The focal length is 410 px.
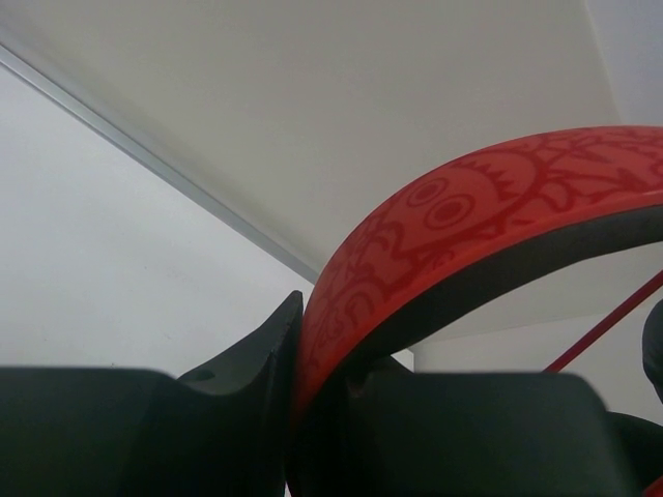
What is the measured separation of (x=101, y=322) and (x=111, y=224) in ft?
0.422

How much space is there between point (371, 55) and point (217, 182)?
1.068 feet

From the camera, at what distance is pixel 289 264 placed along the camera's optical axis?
770 mm

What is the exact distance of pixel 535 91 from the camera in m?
0.441

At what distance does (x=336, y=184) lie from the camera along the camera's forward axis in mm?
611

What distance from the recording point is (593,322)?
0.813 meters

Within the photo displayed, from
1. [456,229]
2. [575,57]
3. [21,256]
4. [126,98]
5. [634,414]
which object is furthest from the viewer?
[634,414]

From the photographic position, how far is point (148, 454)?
1.29 inches

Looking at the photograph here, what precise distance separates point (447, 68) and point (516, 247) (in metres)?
0.430

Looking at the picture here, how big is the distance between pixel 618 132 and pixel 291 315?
0.273 ft

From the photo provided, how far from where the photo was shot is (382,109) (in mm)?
488

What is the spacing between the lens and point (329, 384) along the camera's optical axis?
76 mm

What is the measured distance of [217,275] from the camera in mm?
633

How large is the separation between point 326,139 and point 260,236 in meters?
0.258

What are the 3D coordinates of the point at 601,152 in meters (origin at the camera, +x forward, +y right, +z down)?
(0.066, 0.044, -0.016)

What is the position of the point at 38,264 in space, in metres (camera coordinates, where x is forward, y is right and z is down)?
(0.449, -0.327, 0.014)

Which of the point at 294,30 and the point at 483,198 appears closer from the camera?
the point at 483,198

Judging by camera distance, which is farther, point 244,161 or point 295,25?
point 244,161

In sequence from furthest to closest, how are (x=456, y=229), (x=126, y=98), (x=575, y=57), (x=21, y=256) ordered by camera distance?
(x=126, y=98) → (x=21, y=256) → (x=575, y=57) → (x=456, y=229)

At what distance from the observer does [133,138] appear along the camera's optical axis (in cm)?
58.5

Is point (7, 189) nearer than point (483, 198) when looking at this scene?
No

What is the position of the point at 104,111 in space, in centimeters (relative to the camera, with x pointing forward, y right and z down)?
(55.2, -31.1, -19.3)

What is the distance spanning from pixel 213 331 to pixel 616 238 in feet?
1.938
